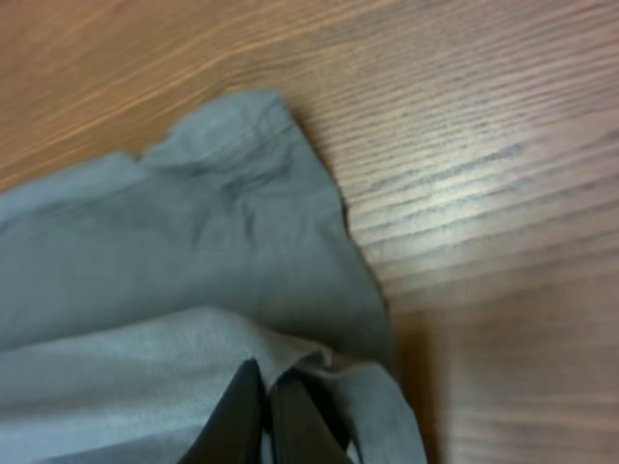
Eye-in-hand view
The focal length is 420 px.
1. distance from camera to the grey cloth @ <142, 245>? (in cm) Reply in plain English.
The estimated depth of the grey cloth @ <142, 245> from the camera is 27.8 cm.
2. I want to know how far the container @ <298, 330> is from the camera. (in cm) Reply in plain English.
I don't see any container in this image.
